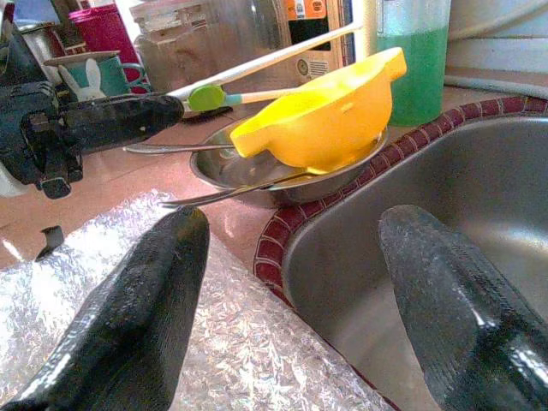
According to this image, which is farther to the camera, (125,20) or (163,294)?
(125,20)

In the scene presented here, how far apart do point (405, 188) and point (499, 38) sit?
238mm

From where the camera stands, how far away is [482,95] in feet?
1.206

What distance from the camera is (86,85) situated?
0.460 meters

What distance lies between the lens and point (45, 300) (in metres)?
0.205

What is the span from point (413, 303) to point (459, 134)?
1.050 ft

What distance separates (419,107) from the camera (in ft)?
1.079

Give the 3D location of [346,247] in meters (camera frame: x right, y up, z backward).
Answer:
(0.065, -0.041, -0.303)

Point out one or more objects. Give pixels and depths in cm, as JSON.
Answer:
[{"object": "metal spoon handle", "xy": [223, 195], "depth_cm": 25.1}]

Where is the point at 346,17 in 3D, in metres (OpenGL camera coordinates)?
(0.074, 0.182, -0.342)

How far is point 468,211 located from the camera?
0.388 metres

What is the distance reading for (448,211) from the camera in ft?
1.255

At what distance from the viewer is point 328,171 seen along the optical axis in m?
0.262

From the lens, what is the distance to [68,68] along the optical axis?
0.443 m

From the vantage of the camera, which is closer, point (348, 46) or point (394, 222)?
point (394, 222)

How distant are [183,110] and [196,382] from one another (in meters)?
0.180

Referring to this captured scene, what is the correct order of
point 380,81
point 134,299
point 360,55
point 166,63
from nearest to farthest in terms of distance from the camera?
point 134,299
point 380,81
point 360,55
point 166,63

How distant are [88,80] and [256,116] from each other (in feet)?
0.986
